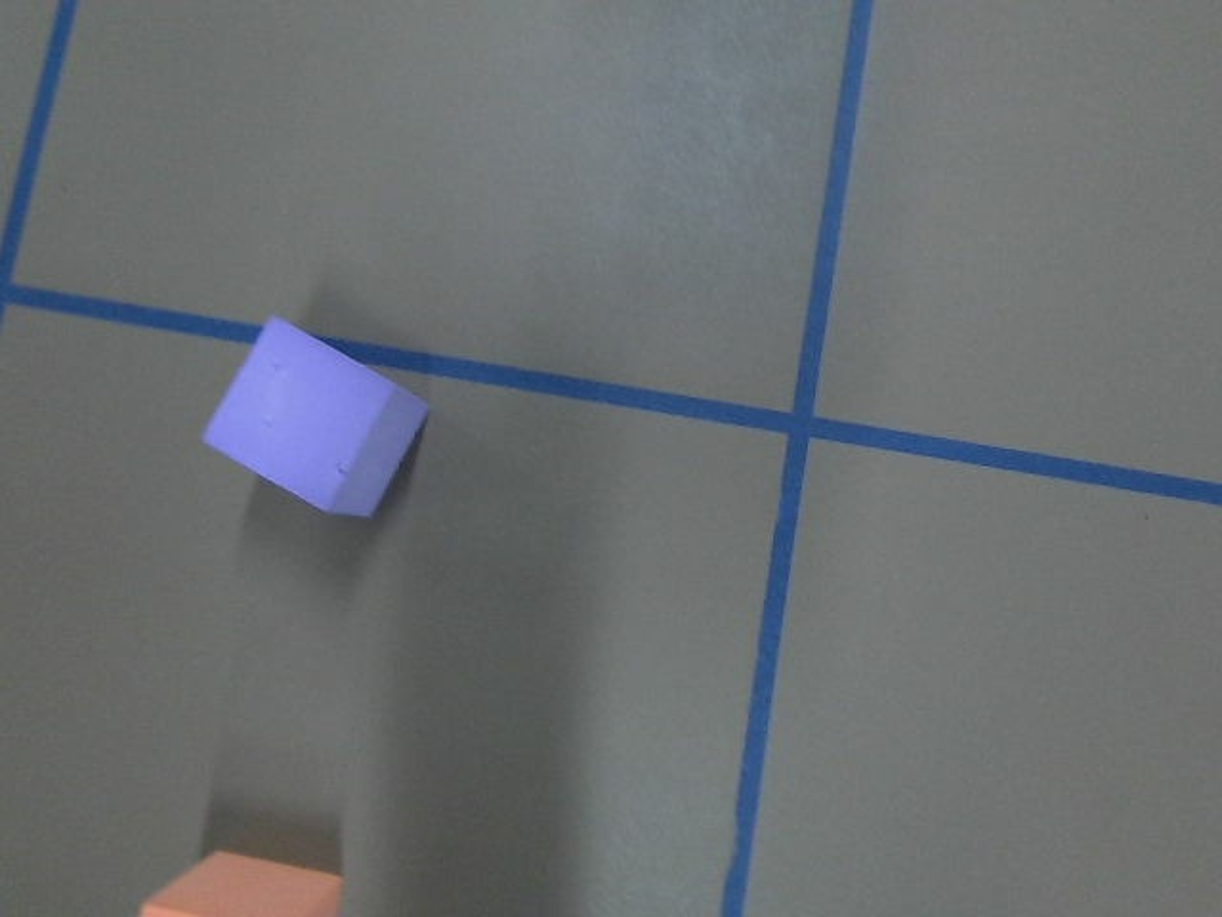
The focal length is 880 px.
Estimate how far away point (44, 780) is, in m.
0.415
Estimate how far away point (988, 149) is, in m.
0.435
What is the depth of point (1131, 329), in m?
0.424
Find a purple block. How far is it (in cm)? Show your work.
Pixel: (325, 428)
Edge pixels: (235, 377), (396, 467)
Apparent span = sqrt((396 - 235)^2 + (467 - 377)^2) = 184 px
Actual span: about 8.1 cm
Depth = focal length * actual span / apparent span = 880 * 8.1 / 184 = 38.7 cm
